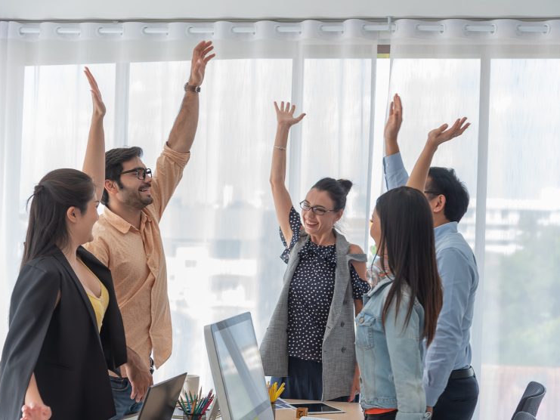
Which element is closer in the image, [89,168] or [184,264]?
[89,168]

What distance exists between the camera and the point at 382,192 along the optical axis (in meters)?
3.70

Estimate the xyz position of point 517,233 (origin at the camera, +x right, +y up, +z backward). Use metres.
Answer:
(1.40, -0.14, -3.65)

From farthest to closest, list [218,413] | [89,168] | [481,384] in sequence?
[481,384]
[89,168]
[218,413]

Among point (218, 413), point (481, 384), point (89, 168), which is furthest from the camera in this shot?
point (481, 384)

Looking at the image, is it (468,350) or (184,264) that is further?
(184,264)

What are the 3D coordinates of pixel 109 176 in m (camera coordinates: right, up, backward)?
(-0.71, 0.14, -2.58)

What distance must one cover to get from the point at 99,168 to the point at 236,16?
5.82ft

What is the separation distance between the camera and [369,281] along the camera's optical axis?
2824 millimetres

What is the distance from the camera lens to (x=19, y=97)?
13.1 feet

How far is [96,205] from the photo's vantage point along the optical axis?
201cm

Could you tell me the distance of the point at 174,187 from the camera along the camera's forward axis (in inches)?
114

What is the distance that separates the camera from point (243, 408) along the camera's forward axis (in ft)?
5.34

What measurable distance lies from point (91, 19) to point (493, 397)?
3390 mm

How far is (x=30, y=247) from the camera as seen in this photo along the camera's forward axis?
6.17 feet

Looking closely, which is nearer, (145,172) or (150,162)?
(145,172)

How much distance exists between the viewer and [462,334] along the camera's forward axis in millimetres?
2134

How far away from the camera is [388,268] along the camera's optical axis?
73.3 inches

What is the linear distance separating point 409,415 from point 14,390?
1083 mm

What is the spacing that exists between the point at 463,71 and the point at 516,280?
128cm

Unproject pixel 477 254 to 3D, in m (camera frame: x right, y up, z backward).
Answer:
(1.16, -0.26, -3.64)

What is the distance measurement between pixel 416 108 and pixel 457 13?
1.96 feet

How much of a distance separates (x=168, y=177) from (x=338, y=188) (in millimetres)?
794
